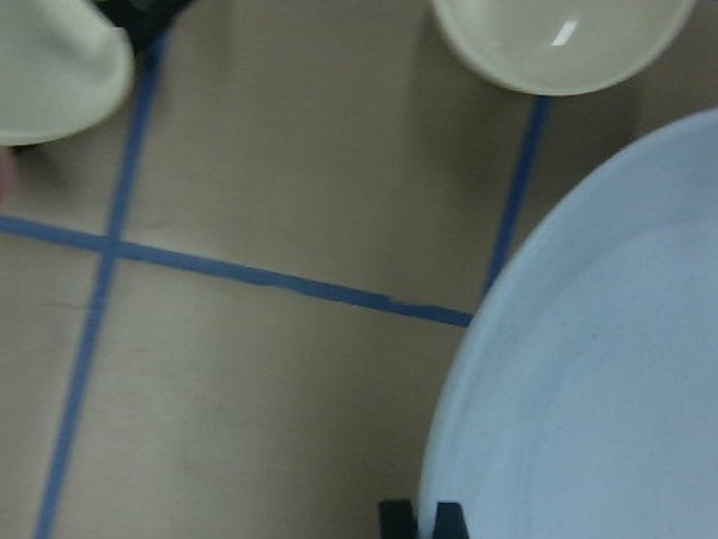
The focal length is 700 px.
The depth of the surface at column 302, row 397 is 17.4 in.
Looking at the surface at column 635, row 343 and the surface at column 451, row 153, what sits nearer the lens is the surface at column 635, row 343.
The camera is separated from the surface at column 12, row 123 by 12.4 in.
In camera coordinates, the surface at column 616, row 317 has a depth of 7.5 in.
